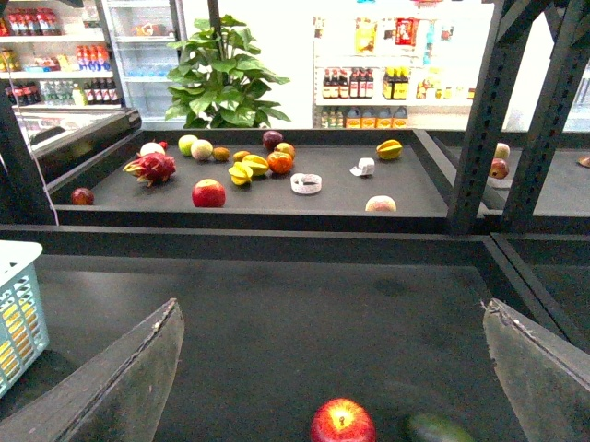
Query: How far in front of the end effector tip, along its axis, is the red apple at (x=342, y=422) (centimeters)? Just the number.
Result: 19
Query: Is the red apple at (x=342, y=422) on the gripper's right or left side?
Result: right
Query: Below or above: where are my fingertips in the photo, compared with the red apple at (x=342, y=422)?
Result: above
